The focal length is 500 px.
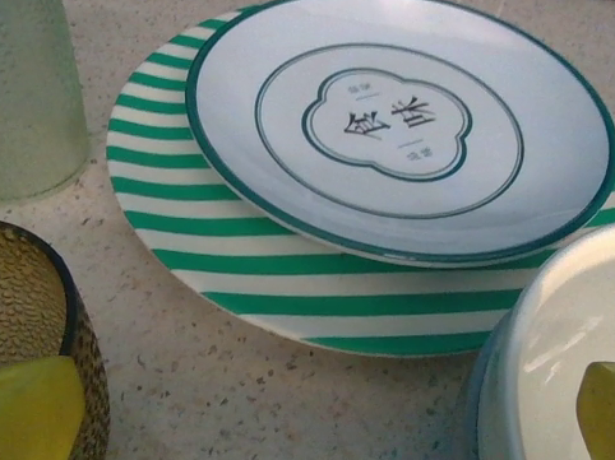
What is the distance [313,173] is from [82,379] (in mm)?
128

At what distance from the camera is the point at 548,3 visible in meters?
0.387

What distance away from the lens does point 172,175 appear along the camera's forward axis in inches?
8.59

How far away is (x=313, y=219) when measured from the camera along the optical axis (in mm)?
185

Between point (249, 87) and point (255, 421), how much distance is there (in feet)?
0.514

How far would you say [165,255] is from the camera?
7.42 inches

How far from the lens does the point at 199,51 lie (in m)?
0.241

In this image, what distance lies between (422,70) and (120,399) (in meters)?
0.221

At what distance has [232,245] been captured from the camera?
0.197 m

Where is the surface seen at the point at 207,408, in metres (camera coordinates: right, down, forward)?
(-0.035, 0.063, 0.178)

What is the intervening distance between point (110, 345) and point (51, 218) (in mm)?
74

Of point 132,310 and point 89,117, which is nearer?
point 132,310

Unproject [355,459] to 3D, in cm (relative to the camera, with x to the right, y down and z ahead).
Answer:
(1.6, 7.7, 17.0)

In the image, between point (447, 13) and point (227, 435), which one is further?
point (447, 13)

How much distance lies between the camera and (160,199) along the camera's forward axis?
0.681 ft

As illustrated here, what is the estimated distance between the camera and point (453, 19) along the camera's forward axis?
28.8 centimetres

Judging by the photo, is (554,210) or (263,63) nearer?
(554,210)

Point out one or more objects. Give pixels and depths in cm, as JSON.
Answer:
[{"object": "green-and-white striped plate", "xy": [232, 277], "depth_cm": 18.7}]
